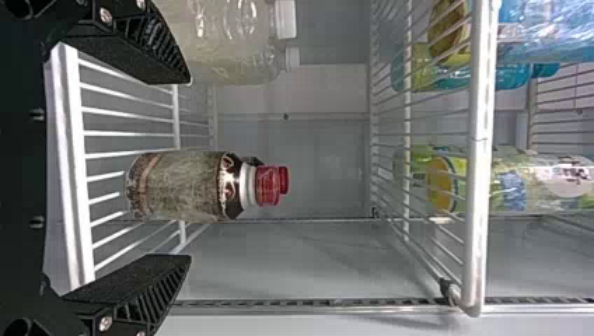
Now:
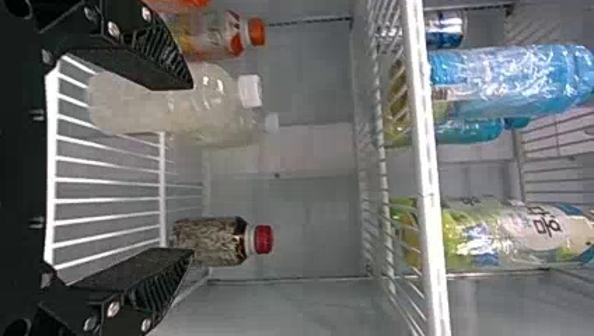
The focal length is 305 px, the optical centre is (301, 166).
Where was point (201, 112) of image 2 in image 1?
[233, 40]
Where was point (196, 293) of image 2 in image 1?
[206, 232]
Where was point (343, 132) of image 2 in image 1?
[356, 74]
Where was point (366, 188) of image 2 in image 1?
[378, 132]
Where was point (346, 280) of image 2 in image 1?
[353, 221]
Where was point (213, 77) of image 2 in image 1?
[247, 0]
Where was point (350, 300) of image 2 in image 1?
[362, 239]
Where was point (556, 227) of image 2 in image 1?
[584, 176]
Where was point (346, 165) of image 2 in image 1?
[358, 109]
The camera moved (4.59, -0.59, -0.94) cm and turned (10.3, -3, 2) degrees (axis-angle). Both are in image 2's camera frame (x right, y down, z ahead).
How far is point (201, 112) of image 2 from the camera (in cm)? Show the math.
Match in image 1: (233, 40)
Lens distortion: small
With the camera's turn undone = (233, 40) rotated by (-10.3, 3, -2) degrees = (250, 103)
Disparity in x = 250 − 201 = 49 px
Pixels from centre = 250 − 301 = -51 px
Depth = (focal length × move right − pixels from centre × move ahead) ÷ disparity = (305 × 4.59 − (-51) × (-0.94)) ÷ 49 = (1399.95 − 47.94) ÷ 49 = 1352.01 ÷ 49 = 27.6 cm
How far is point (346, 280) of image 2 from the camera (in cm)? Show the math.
Match in image 1: (353, 221)
Lens distortion: small
With the camera's turn undone = (353, 221) rotated by (-10.3, 3, -2) degrees = (376, 279)
Disparity in x = 376 − 346 = 30 px
Pixels from centre = 376 − 301 = 75 px
Depth = (focal length × move right − pixels from centre × move ahead) ÷ disparity = (305 × 4.59 − 75 × (-0.94)) ÷ 30 = (1399.95 − (-70.5)) ÷ 30 = 1470.45 ÷ 30 = 49.0 cm
